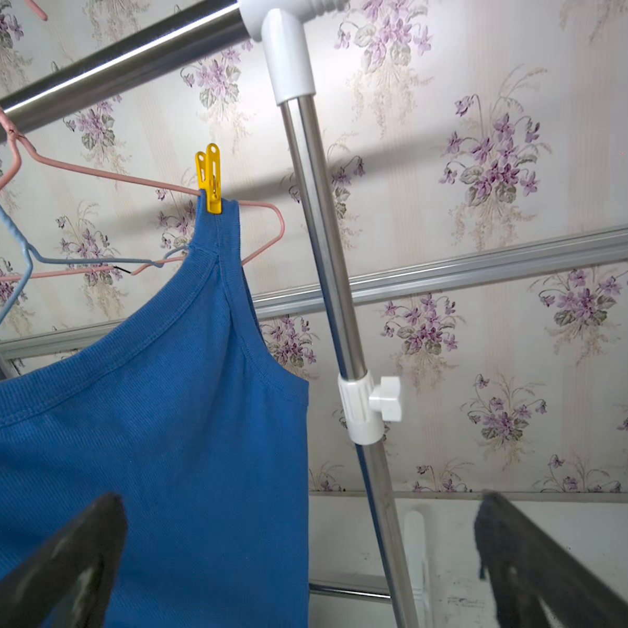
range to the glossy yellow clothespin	304 mm
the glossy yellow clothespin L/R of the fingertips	Left
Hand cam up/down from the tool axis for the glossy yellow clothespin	Up
